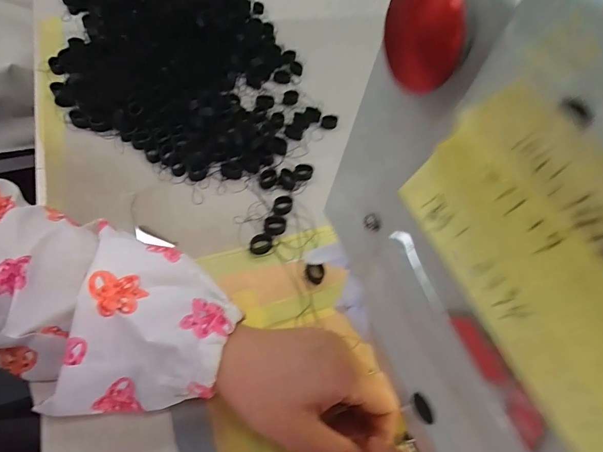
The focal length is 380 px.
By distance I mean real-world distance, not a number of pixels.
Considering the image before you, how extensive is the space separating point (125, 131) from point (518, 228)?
0.373m

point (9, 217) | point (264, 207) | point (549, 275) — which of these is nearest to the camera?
point (549, 275)

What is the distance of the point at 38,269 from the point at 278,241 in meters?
0.177

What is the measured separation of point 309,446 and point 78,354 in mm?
133

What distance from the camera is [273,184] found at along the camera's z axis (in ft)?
1.191

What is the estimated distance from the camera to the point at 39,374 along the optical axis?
231 mm

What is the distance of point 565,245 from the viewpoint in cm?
7.5

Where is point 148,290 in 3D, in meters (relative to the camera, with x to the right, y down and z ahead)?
(-0.091, 0.038, 0.218)

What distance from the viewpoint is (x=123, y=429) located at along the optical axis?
0.235 m

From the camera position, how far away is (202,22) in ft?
1.553

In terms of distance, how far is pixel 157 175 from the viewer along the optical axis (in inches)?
13.73

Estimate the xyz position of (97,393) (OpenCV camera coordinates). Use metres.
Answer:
(-0.119, 0.097, 0.212)

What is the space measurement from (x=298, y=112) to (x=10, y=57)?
524 millimetres

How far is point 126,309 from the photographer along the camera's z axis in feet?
0.649

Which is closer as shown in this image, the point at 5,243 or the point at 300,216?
the point at 5,243

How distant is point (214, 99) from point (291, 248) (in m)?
0.185

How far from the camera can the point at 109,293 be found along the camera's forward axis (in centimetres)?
20.3

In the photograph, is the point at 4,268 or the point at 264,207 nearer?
the point at 4,268

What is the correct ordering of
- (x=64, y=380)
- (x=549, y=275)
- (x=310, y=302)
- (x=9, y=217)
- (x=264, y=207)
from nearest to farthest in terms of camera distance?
(x=549, y=275) < (x=64, y=380) < (x=9, y=217) < (x=310, y=302) < (x=264, y=207)

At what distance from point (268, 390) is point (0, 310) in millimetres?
168

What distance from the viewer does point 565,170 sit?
0.238ft

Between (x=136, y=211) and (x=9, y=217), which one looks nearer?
(x=9, y=217)

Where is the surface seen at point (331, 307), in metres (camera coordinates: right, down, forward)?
(0.023, 0.065, 0.304)
